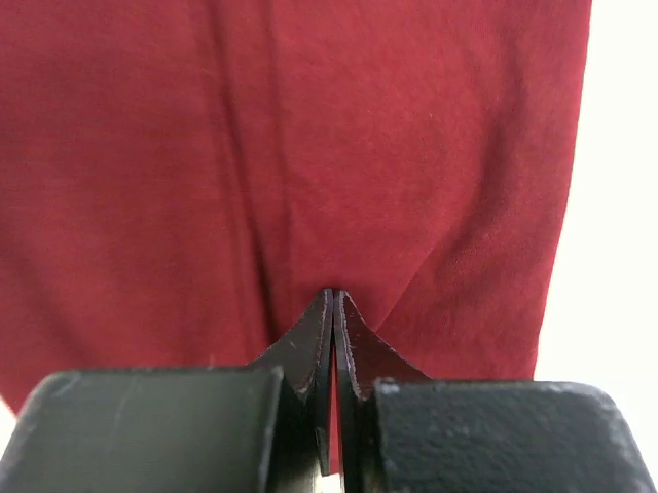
From where the picture was taken, the spot at pixel 135,313 is about 15 cm away.
The distance separating the spot at pixel 56,62 and the spot at pixel 277,64 is roughly 7 cm.
The spot at pixel 240,301 and the spot at pixel 548,165 are 12 cm apart.
As far as I can tell, the spot at pixel 56,62 is 12 cm from the camera.
The estimated distance from the spot at pixel 135,313 to the spot at pixel 244,210 is 6 cm.
The z-distance from the camera to the spot at pixel 0,201 is 13 cm.
Relative to the camera, the spot at pixel 277,64 sits at a depth of 12 cm.
